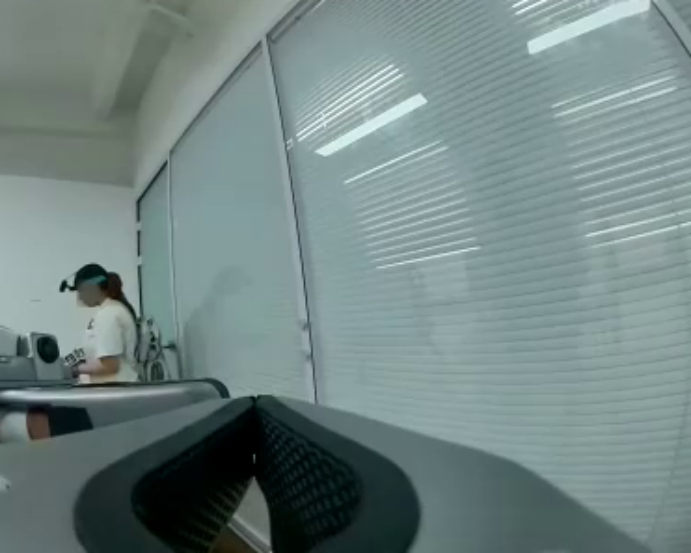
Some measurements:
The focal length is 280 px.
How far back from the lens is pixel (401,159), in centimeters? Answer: Its depth is about 70.2 centimeters.
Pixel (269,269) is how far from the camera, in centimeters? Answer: Close to 99.7 centimeters.
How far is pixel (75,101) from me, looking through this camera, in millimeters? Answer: Estimated at 1662 millimeters.
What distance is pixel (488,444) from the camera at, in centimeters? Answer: It's roughly 59.9 centimeters from the lens.
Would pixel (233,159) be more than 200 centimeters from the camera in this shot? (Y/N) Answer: N.
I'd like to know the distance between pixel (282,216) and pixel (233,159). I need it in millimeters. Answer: 444 millimeters
